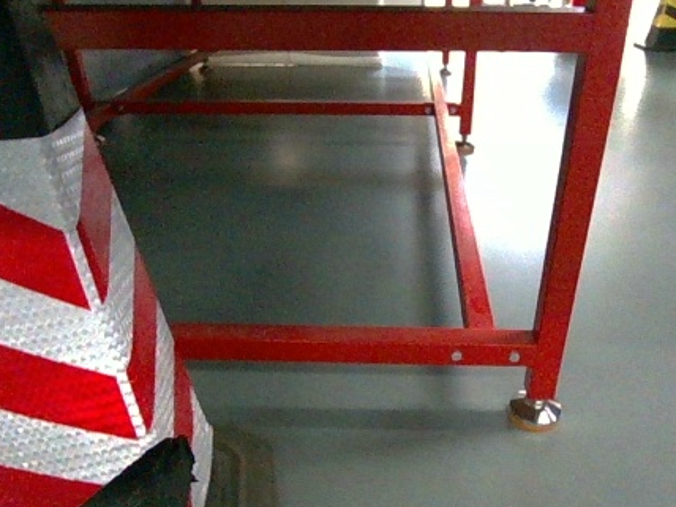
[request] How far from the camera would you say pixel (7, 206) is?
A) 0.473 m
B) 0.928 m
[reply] A
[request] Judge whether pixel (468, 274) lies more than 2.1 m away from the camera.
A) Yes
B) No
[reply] B
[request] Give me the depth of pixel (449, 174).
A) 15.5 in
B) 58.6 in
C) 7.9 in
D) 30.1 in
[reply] B
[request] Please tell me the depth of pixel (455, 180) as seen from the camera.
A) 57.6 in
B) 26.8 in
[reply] A
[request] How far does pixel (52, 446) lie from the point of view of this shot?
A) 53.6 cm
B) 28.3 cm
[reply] A
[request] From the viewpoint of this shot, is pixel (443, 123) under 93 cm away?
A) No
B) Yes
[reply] A
